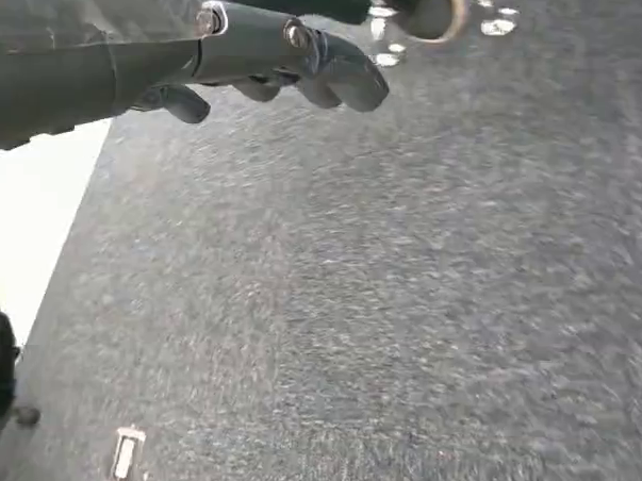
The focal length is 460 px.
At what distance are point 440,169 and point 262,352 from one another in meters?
0.435

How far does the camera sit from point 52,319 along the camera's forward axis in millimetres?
1315

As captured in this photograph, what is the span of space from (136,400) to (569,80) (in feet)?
3.258

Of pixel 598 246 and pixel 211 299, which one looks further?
pixel 211 299

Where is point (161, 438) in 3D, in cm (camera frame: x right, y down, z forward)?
(-32.5, 40.5, 89.4)

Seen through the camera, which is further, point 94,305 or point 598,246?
point 94,305

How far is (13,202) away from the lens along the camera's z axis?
1483 mm

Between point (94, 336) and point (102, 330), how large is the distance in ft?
0.117

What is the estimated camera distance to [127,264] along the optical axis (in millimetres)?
1220

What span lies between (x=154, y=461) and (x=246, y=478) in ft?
0.864

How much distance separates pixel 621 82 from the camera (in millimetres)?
598

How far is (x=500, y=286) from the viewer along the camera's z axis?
0.590 meters

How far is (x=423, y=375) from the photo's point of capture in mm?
608

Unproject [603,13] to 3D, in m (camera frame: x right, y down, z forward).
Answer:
(0.379, -0.307, 0.651)

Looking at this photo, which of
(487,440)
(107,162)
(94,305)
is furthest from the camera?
(107,162)

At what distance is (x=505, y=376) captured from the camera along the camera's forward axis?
54.3 cm

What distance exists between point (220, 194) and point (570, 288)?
2.629ft

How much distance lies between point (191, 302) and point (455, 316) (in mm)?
621

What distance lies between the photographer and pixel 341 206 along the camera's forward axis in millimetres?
837

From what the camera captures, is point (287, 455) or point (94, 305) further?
point (94, 305)

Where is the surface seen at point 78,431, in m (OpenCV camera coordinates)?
(-0.575, 0.454, 1.020)

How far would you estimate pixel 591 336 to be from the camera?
506 mm

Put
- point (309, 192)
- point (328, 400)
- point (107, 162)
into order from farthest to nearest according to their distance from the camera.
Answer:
point (107, 162)
point (309, 192)
point (328, 400)
